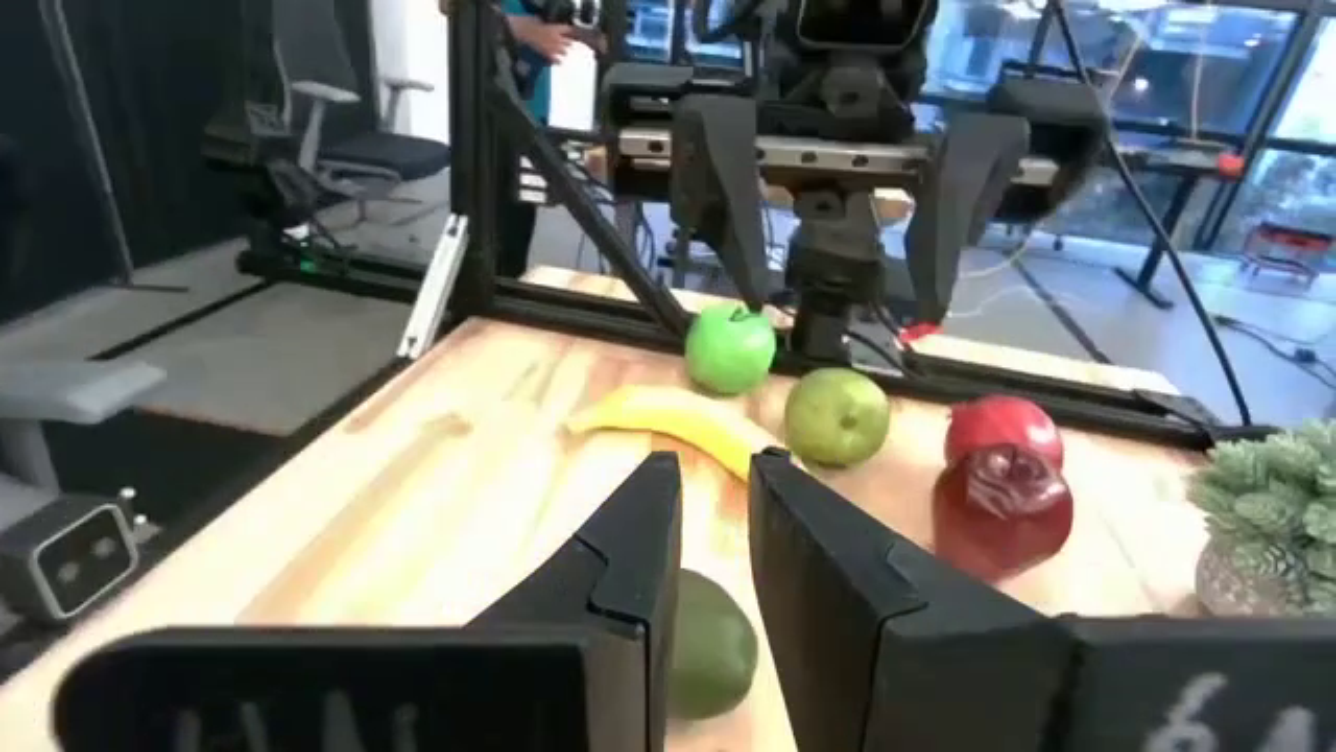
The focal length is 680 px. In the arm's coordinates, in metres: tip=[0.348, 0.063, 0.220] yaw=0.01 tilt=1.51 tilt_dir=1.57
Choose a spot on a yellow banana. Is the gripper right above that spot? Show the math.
Yellow banana: pixel (671, 410)
Going straight down, the gripper lands: below the picture
Gap right in the picture ≈ 0.018 m
Gap up in the picture ≈ 0.394 m
Picture right, in the arm's axes = (cos(yaw), sin(yaw)) = (cos(0.01), sin(0.01)) = (1.000, 0.010)
Picture up, in the arm's axes = (-sin(yaw), cos(yaw)) = (-0.010, 1.000)
Move = gap right · picture right + gap up · picture up = 0.018 · (1.000, 0.010) + 0.394 · (-0.010, 1.000) = (0.014, 0.394) m
Goal = tip + move = (0.348, 0.063) + (0.014, 0.394) = (0.362, 0.457) m
Distance to move = √(0.014² + 0.394²) = 0.394 m
Lined up (within 0.02 m)? 0.394 ≥ 0.02, so no
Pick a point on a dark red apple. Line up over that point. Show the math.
Dark red apple: pixel (998, 491)
Going straight down, the gripper lands: below the picture
Gap right in the picture ≈ 0.204 m
Gap up in the picture ≈ 0.239 m
Picture right, in the arm's axes = (cos(yaw), sin(yaw)) = (cos(0.01), sin(0.01)) = (1.000, 0.010)
Picture up, in the arm's axes = (-sin(yaw), cos(yaw)) = (-0.010, 1.000)
Move = gap right · picture right + gap up · picture up = 0.204 · (1.000, 0.010) + 0.239 · (-0.010, 1.000) = (0.202, 0.241) m
Goal = tip + move = (0.348, 0.063) + (0.202, 0.241) = (0.550, 0.304) m
Distance to move = √(0.202² + 0.241²) = 0.314 m
Lined up to begin with (within 0.02 m)? 0.314 ≥ 0.02, so no
